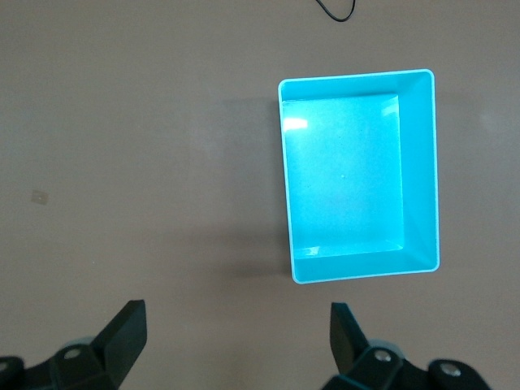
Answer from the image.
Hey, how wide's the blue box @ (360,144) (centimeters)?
25.2 cm.
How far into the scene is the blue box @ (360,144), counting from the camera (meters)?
0.587 m.
